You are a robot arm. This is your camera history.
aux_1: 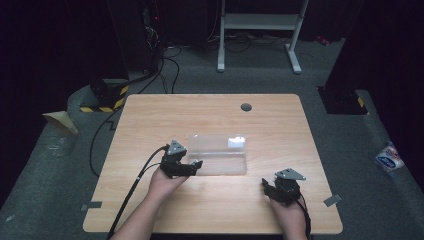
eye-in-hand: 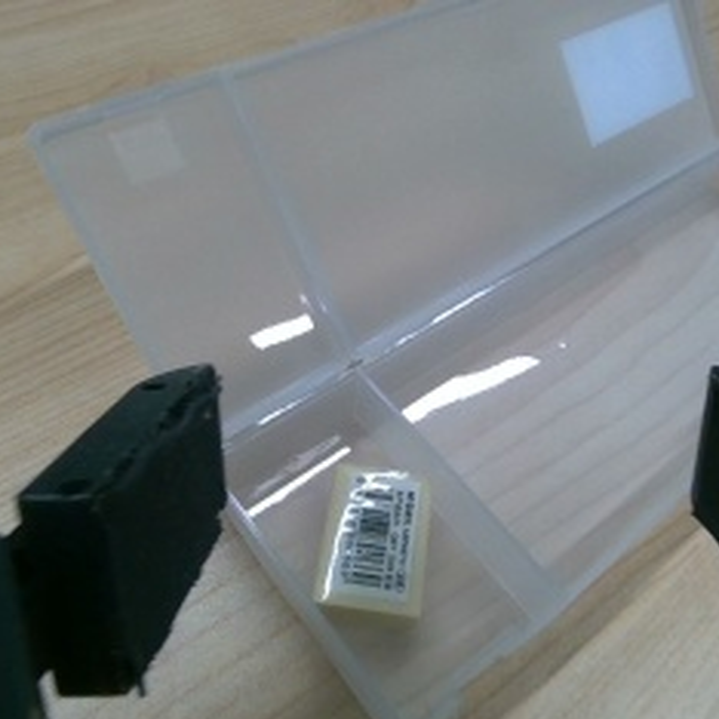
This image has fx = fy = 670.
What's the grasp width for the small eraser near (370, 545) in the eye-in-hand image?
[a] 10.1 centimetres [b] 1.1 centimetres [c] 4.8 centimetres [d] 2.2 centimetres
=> d
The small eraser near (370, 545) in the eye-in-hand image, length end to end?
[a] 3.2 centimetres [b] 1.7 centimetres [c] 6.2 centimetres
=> a
